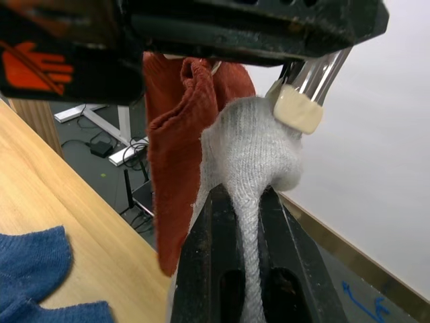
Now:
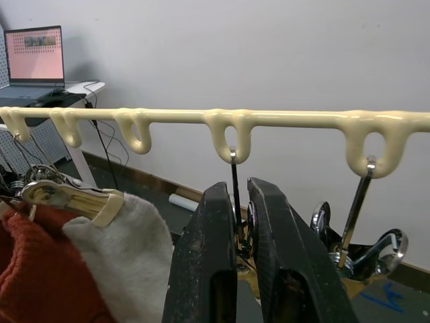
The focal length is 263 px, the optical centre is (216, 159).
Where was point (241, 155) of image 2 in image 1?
moved
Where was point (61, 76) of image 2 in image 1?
out of view
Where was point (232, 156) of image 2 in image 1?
moved
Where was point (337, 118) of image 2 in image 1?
moved
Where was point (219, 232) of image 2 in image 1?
on the gripper
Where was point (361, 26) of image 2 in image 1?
out of view
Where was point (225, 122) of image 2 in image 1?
moved
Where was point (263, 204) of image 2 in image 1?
on the gripper
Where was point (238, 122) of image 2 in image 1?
moved
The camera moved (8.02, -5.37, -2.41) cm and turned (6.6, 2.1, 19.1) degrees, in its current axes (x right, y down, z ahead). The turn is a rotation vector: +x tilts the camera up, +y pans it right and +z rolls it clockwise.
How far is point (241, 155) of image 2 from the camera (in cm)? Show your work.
Same point in image 1: it moved, so can't triangulate
Depth by eye ≈ 10.7 cm
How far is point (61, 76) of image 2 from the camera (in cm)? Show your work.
Same point in image 1: out of view, so can't triangulate
Depth by eye ≈ 103.5 cm
